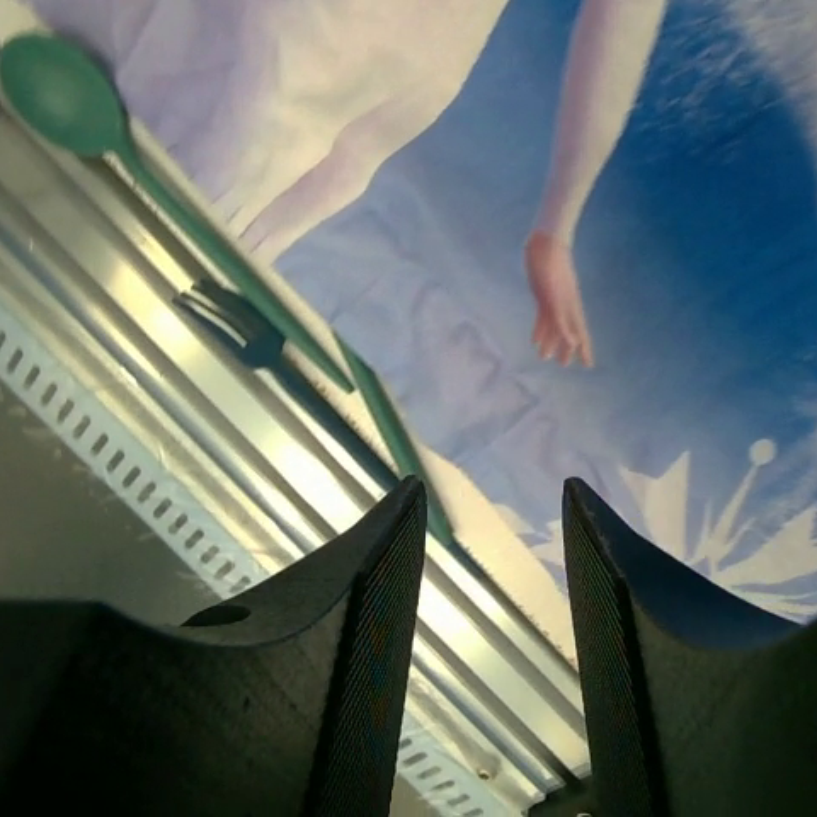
1. What's the horizontal offset of the spoon at 55,85 from the tool tip in this view?
For the fingers to line up with the spoon at 55,85, the hand should shift 16.5 cm left.
2. What's the along-axis gap between the gripper tips and the spoon at 55,85?
Along the gripper's pointing direction, the spoon at 55,85 lies ahead of the fingertips by 16.8 cm.
